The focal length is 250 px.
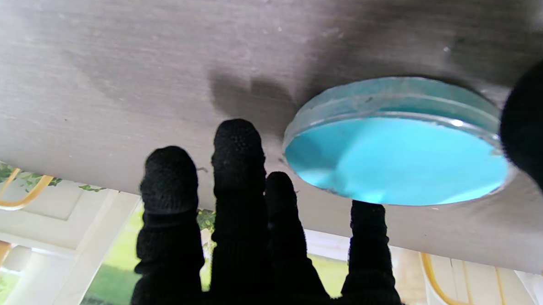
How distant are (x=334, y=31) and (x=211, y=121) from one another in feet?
0.26

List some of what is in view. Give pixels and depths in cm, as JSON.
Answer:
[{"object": "blue culture dish", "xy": [396, 159], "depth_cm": 9.3}]

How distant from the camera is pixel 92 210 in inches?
18.28

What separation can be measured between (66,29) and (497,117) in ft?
0.49

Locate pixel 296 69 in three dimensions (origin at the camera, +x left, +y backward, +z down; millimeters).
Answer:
(-8, -83, -27)

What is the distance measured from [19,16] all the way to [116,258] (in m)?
0.43

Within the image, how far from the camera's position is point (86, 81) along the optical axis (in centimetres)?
12.1

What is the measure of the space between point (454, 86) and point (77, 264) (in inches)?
21.65

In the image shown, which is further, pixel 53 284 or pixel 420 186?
pixel 53 284

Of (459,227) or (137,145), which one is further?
(459,227)

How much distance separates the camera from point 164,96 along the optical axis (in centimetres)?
11.7

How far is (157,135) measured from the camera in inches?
6.41

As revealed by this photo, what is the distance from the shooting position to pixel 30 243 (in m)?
0.44

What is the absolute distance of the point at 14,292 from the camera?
405mm

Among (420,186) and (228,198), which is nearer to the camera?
(228,198)

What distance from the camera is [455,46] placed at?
0.205 ft

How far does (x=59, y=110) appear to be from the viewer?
0.16 metres

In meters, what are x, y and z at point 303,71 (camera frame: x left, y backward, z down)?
(-0.011, -0.083, -0.027)
